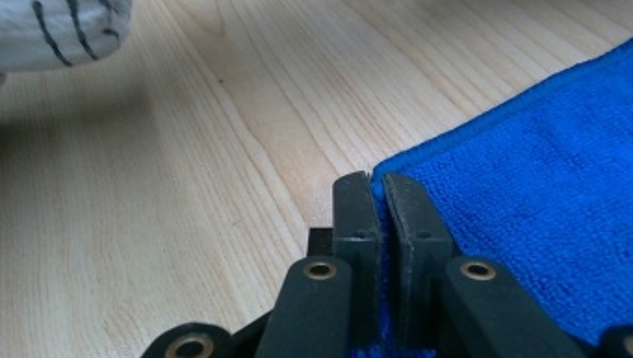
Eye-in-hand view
How far into the scene is the patterned sleeve at (x=30, y=4), counting from the camera?
[a] 11 centimetres
[b] 19 centimetres
[c] 7 centimetres
a

How far into the scene is the spot at (x=39, y=292), counting from the camera?
[a] 13 centimetres
[b] 21 centimetres
a

How far into the scene is the spot at (x=258, y=125), counting from the camera?
[a] 6 centimetres
[b] 15 centimetres
[c] 9 centimetres
b

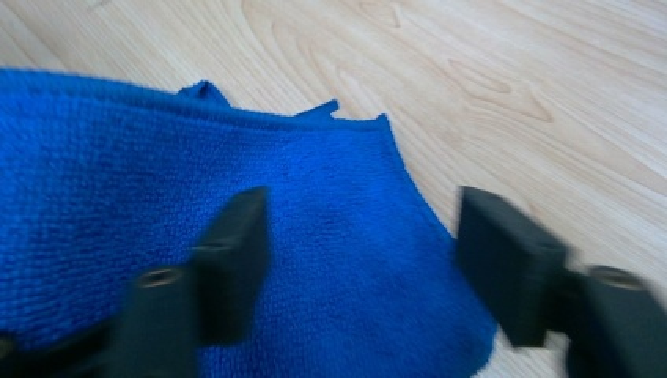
How far into the scene is the blue cloth at (x=323, y=230), counting from the camera?
[a] 9 centimetres
[b] 6 centimetres
[c] 13 centimetres
c

How far into the scene is the spot at (x=147, y=293), counting from the camera?
[a] 2 centimetres
[b] 3 centimetres
[c] 1 centimetre
[d] 6 centimetres
d

How far into the scene is the spot at (x=578, y=214), counting from the camera?
[a] 28 centimetres
[b] 15 centimetres
b

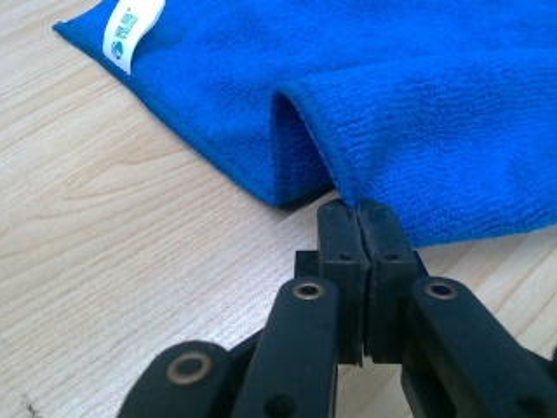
How far into the scene is the spot at (x=535, y=389), counting from the camera?
[a] 5 centimetres
[b] 8 centimetres
[c] 2 centimetres
[d] 3 centimetres
a

How far into the scene is the white label at (x=133, y=21), counting from the camera?
[a] 17 centimetres
[b] 36 centimetres
[c] 24 centimetres
a

How far into the scene is the spot at (x=338, y=283), counting from the camera?
[a] 8 centimetres
[b] 11 centimetres
a

